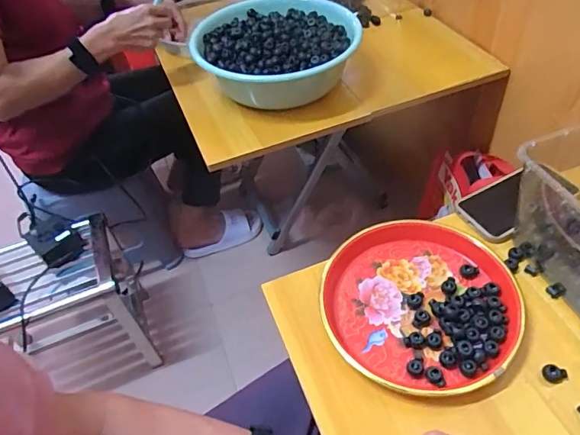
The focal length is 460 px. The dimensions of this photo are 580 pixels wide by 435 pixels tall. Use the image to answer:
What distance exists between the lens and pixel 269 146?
2.439 feet

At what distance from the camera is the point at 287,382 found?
0.597 meters

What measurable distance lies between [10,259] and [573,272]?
2.788 feet

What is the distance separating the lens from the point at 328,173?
132.8 centimetres

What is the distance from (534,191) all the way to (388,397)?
0.334m

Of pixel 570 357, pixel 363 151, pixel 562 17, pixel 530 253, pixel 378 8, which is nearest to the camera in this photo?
pixel 570 357

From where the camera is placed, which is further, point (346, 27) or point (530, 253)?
point (346, 27)

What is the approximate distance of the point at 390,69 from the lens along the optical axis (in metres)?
0.958

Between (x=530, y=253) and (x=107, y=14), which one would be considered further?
(x=107, y=14)

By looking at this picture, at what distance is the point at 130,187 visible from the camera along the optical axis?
0.907 metres

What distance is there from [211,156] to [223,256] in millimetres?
477

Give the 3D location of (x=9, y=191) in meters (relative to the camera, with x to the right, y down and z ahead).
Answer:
(-1.009, -0.092, 1.697)

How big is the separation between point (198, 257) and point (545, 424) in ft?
2.920

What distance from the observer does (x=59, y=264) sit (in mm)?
808

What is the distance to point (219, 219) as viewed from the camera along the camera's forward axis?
3.823 ft

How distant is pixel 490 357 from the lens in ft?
1.556

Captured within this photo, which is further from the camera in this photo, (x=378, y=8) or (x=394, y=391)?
(x=378, y=8)

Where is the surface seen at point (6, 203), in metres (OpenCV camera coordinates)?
(-1.025, -0.051, 1.706)

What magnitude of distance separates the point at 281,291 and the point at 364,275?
103 mm

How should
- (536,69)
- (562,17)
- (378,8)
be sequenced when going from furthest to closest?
(378,8)
(536,69)
(562,17)

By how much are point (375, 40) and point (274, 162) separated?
568mm

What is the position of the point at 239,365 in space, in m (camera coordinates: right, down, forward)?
(-0.109, 0.320, 1.001)

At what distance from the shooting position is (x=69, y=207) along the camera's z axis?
93.5cm
